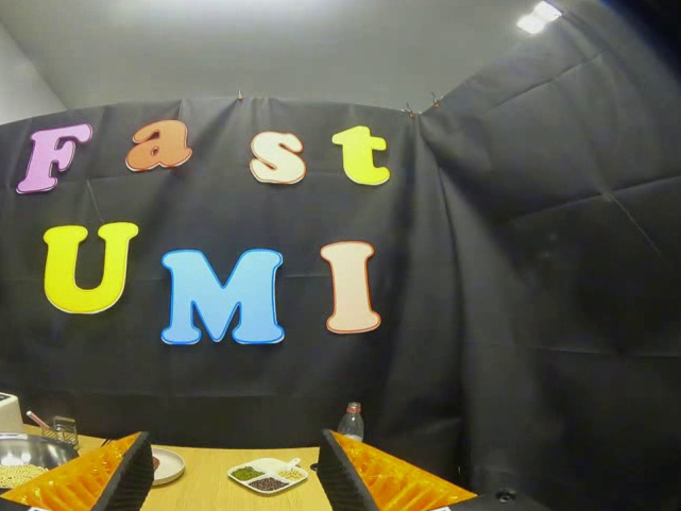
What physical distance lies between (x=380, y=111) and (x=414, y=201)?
1.613ft

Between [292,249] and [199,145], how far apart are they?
21.04 inches

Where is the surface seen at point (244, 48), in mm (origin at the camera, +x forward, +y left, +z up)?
(2066, 545, 1794)

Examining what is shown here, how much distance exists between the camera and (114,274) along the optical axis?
0.846 metres

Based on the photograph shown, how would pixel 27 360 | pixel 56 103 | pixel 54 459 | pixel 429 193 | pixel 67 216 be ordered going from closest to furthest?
pixel 54 459, pixel 27 360, pixel 67 216, pixel 429 193, pixel 56 103

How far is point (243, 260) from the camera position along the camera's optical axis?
98.1cm

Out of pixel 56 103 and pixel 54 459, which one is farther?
pixel 56 103

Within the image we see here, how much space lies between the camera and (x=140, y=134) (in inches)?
39.91

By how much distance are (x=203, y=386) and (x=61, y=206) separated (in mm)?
825

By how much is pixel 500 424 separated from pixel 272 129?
1.272 metres

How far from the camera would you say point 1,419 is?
0.406 m

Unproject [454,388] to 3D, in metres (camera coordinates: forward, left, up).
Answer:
(0.918, -0.367, -0.422)

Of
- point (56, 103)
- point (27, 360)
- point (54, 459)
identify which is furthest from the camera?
point (56, 103)

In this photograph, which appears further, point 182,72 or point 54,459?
point 182,72

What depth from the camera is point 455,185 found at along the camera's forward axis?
3.594 feet

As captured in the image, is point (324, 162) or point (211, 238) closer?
point (211, 238)

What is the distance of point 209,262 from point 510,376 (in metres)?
0.917

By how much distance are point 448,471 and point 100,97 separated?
3.384 m

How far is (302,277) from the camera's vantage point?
1.013m

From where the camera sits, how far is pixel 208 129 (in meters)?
1.096

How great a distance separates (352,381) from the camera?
37.83 inches

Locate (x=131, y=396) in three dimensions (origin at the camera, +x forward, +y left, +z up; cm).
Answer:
(77.1, 58.7, -46.6)

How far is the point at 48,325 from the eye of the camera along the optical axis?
2.378 ft
